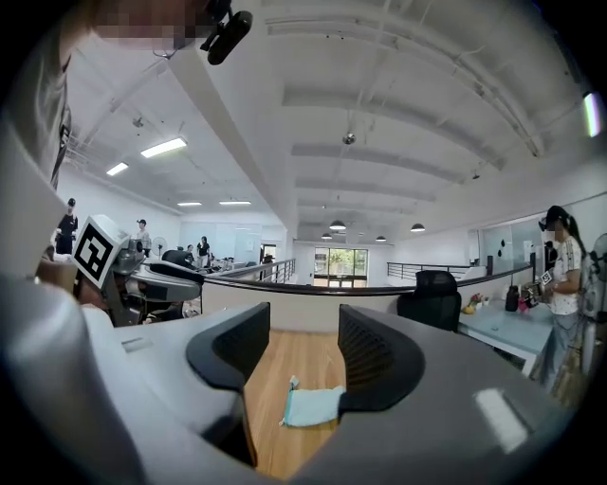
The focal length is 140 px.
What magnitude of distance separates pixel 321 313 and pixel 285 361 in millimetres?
380

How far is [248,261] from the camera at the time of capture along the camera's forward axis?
17.488ft

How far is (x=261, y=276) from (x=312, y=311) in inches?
65.08

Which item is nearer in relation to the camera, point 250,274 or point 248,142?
point 248,142

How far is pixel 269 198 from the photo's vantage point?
2507 mm

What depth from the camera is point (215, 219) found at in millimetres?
5461

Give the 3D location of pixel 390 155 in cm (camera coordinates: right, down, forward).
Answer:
(227.5, -210.5, 310.6)

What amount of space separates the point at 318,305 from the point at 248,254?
5.074 m

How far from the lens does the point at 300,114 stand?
7.222 feet

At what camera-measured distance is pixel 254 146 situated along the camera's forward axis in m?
1.361

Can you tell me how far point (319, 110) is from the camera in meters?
2.084

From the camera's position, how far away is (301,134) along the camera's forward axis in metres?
2.795

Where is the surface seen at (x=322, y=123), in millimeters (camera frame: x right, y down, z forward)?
(400, -2264, 2420)

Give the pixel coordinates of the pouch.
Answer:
[313, 405]

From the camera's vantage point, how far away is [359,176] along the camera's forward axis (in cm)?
416.6

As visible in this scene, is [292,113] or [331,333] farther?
[292,113]

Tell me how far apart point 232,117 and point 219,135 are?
0.766 ft

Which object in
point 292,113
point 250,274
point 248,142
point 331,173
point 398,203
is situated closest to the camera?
point 248,142
